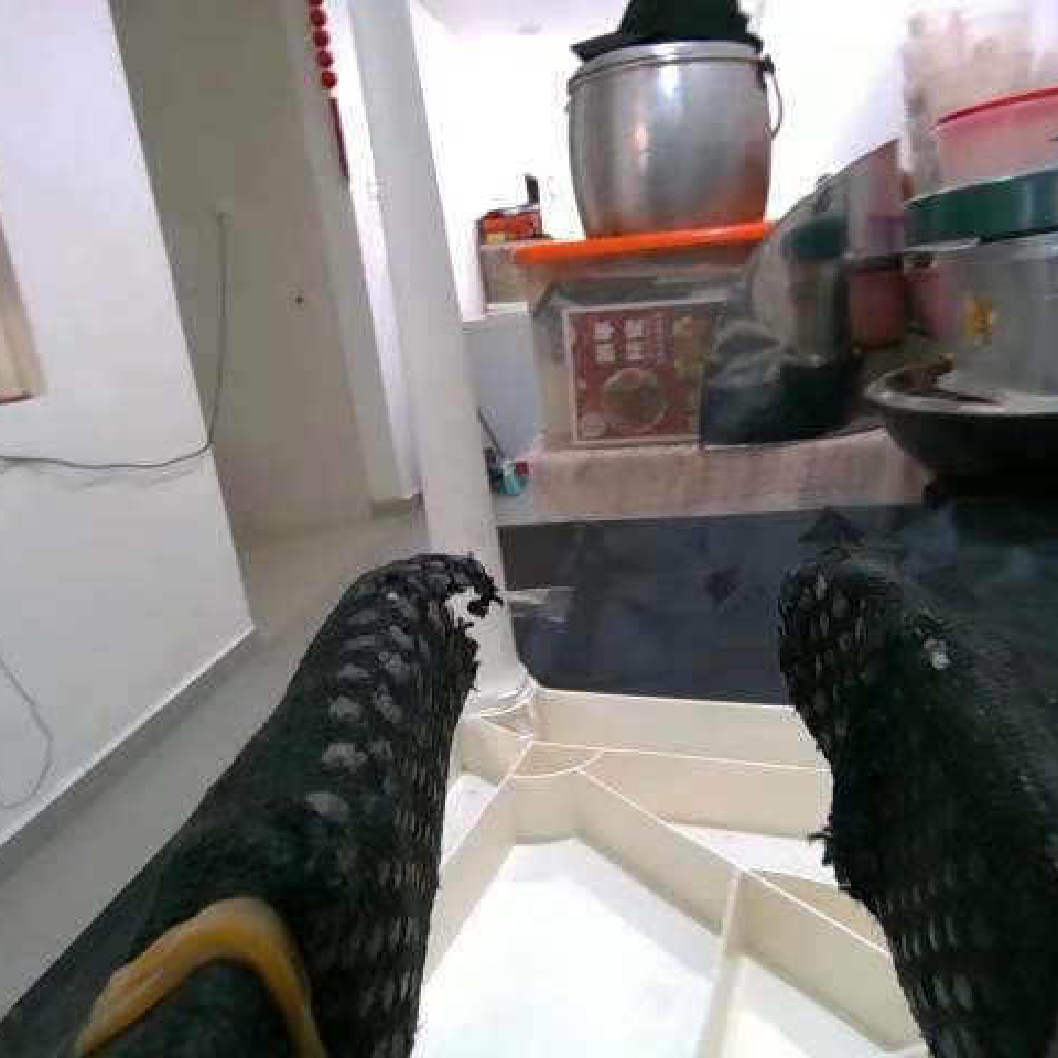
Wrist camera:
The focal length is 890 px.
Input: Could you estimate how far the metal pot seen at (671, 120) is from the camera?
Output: Around 106.2 centimetres.
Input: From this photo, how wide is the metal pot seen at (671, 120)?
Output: I'd estimate 24.6 centimetres.
